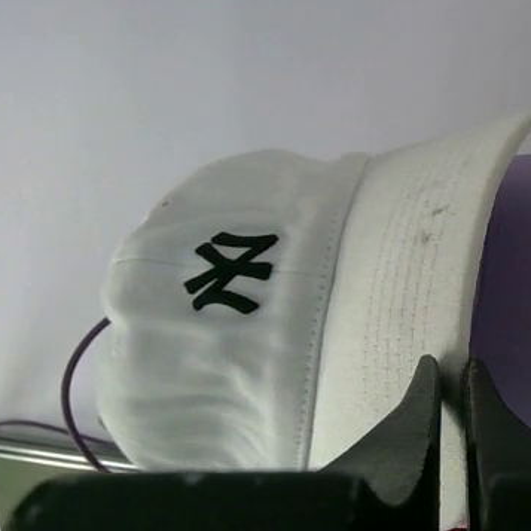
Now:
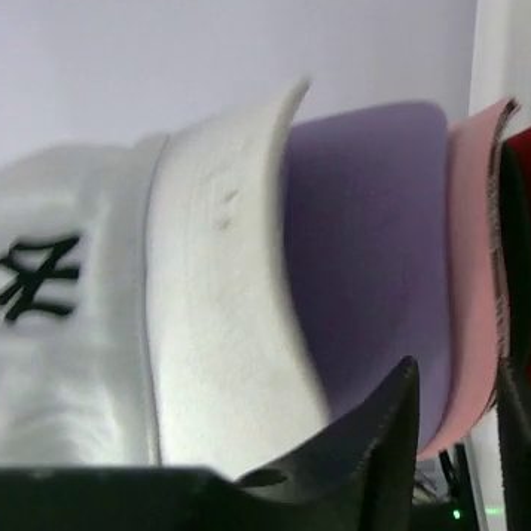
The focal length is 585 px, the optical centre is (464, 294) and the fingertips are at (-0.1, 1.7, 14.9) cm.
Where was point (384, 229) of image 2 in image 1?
out of view
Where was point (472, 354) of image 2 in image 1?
out of view
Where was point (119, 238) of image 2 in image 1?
[316, 244]
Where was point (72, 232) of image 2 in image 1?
[272, 234]
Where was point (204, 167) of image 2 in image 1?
[415, 181]
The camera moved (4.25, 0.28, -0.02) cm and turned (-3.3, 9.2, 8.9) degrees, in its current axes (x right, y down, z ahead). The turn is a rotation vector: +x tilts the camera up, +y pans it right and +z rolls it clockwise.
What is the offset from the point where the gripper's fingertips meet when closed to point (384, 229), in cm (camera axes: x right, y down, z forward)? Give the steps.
In image 1: out of view, so can't triangulate
Depth ≈ 19.8 cm
Right of the camera = (x − centre x) × depth ÷ focal length = (384 − 464) × 19.8 ÷ 585 = -2.7 cm
Down from the camera = (y − centre y) × depth ÷ focal length = (229 − 294) × 19.8 ÷ 585 = -2.2 cm
Offset = (right, down, depth) − fingertips = (-2.7, -2.2, 19.8) − (-0.1, 1.7, 14.9) = (-2.6, -3.9, 4.9) cm
If I closed now, would that point be between the fingertips? no
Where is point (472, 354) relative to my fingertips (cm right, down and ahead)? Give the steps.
In image 1: out of view, so can't triangulate
Depth ≈ 19.3 cm
Right of the camera = (x − centre x) × depth ÷ focal length = (472 − 464) × 19.3 ÷ 585 = 0.3 cm
Down from the camera = (y − centre y) × depth ÷ focal length = (354 − 294) × 19.3 ÷ 585 = 2.0 cm
Offset = (right, down, depth) − fingertips = (0.3, 2.0, 19.3) − (-0.1, 1.7, 14.9) = (0.4, 0.3, 4.4) cm
If I closed now, would that point be between the fingertips? no
